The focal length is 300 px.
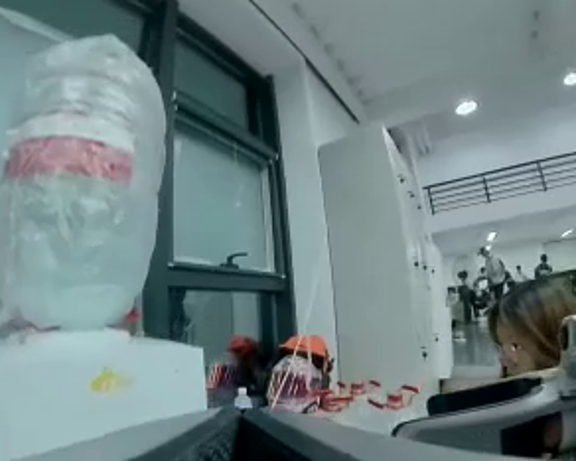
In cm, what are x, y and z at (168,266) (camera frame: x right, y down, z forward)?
(-45.5, 13.6, 107.1)

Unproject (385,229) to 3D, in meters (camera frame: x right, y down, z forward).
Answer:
(0.502, -0.010, 1.537)

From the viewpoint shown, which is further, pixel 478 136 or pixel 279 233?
pixel 478 136

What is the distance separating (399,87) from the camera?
2846 mm

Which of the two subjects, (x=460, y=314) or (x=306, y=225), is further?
(x=460, y=314)

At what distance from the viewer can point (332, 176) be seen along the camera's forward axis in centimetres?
176.6

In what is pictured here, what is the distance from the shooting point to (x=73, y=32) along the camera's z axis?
1.038 metres

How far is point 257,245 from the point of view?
1.741 metres

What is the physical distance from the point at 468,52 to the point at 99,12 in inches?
111.57

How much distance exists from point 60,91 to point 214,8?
1662 millimetres

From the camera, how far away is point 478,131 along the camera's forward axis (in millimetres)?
7303

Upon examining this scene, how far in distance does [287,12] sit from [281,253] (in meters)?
1.669

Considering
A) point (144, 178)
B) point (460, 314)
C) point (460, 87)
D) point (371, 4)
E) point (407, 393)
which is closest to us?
point (144, 178)

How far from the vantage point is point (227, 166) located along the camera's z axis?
1659mm

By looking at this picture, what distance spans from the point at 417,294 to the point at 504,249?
26.218 ft

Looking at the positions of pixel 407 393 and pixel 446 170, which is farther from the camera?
pixel 446 170

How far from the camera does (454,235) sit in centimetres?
754.0

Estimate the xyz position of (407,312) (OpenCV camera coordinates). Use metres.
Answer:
(0.585, 0.382, 1.390)

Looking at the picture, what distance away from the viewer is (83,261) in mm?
316

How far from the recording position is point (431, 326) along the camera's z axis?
1747mm

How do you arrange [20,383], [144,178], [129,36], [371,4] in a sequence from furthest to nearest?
[371,4] → [129,36] → [144,178] → [20,383]

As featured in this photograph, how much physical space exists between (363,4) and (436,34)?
2.357 ft

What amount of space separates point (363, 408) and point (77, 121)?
4.189 ft
